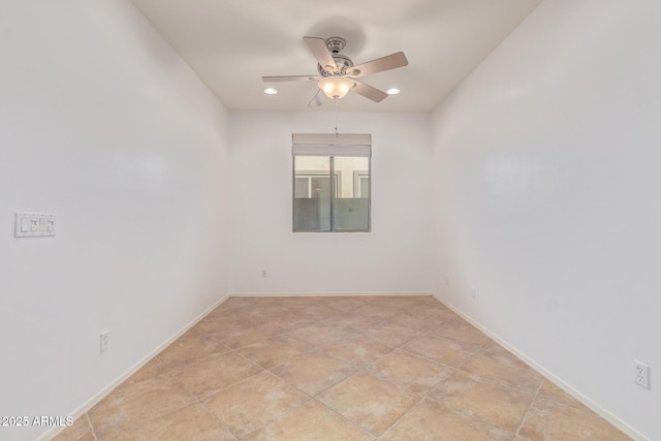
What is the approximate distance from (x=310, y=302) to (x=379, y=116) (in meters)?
2.91

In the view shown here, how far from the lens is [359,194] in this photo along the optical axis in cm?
453

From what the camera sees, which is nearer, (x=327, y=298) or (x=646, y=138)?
(x=646, y=138)

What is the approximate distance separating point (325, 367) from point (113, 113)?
232 cm

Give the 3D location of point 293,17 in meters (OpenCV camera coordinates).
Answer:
(-0.29, -1.60, 2.30)

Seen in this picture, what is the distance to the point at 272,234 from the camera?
4.37 m

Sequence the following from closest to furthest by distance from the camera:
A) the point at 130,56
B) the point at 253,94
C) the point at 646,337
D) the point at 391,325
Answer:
the point at 646,337 < the point at 130,56 < the point at 391,325 < the point at 253,94

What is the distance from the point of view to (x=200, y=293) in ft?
11.0

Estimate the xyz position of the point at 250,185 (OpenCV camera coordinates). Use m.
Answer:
(-1.20, -0.52, 4.38)

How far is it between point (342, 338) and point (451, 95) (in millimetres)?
3191

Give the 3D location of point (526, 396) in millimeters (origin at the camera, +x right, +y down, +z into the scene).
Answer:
(1243, 1115, 1860)

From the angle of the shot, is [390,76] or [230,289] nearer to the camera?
[390,76]

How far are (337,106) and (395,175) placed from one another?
4.30 ft

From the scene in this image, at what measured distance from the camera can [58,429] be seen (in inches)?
59.7

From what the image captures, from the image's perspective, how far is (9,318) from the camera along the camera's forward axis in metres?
1.31

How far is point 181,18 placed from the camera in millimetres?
2307

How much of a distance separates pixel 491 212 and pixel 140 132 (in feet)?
10.2

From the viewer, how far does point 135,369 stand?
2.15 meters

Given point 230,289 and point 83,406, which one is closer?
point 83,406

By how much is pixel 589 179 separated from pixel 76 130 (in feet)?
9.84

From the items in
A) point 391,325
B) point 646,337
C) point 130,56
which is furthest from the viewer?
point 391,325

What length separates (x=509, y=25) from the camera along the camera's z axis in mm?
2396

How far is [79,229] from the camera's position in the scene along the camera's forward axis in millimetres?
1676
